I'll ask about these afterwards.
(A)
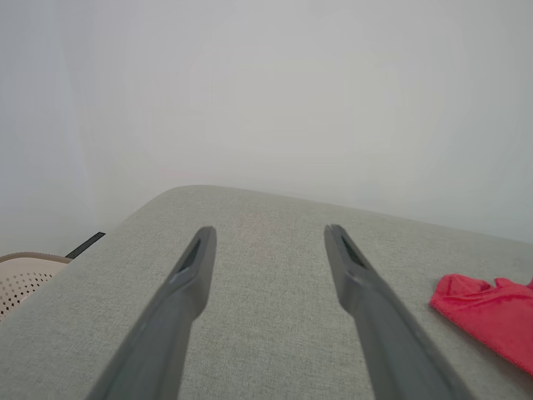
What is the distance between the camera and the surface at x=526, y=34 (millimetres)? 432 millimeters.
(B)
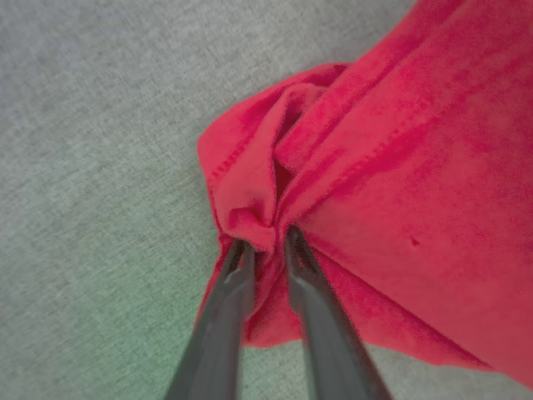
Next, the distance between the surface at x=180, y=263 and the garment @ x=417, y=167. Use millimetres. 92 millimeters.
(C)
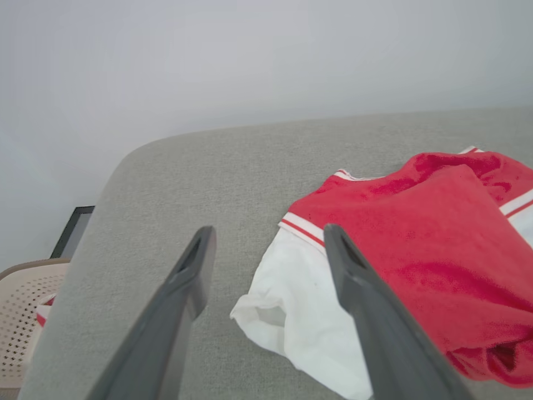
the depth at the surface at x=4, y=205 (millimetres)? 584 millimeters.
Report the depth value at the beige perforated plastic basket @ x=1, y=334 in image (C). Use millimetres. 534 millimeters.
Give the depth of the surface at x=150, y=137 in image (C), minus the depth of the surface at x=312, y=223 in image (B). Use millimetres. 505 millimeters.
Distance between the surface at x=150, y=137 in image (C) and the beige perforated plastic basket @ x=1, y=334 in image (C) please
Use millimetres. 502 millimeters.
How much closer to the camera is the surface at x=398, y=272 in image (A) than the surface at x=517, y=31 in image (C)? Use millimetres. 148 millimeters.
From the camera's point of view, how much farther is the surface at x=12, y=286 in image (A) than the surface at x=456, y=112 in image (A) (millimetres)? 81 millimeters.
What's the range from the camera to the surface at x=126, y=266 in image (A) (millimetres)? 300 millimeters.
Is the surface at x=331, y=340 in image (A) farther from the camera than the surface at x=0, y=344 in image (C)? No.
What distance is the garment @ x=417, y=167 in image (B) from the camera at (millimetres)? 96 millimeters.
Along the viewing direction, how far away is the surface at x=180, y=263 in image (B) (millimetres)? 98 millimeters.
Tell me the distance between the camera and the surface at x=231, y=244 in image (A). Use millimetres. 331 millimeters.
